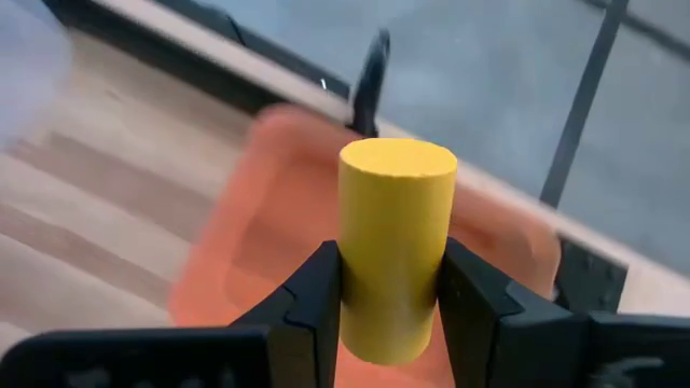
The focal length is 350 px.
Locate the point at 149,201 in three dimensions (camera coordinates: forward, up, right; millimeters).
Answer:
(237, -4, -138)

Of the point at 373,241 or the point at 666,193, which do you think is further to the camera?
the point at 666,193

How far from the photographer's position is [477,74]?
4.366 feet

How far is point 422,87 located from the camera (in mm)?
1277

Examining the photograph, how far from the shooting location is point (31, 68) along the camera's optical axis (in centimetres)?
23.9

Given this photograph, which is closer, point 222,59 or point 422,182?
point 422,182

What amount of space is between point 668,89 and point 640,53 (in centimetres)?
19.5

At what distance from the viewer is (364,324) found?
0.312 ft

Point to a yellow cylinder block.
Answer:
(396, 243)

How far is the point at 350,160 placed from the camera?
8.6 centimetres

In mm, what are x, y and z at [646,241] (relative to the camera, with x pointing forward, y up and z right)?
(1323, -177, 1123)

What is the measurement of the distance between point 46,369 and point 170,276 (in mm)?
216

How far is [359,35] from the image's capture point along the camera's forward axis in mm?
1276

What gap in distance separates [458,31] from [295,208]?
1.357 m

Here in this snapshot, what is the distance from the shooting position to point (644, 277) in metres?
0.284

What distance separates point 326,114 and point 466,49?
1285 mm

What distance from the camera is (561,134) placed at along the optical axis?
4.415 feet

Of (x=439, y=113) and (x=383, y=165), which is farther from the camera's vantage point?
(x=439, y=113)
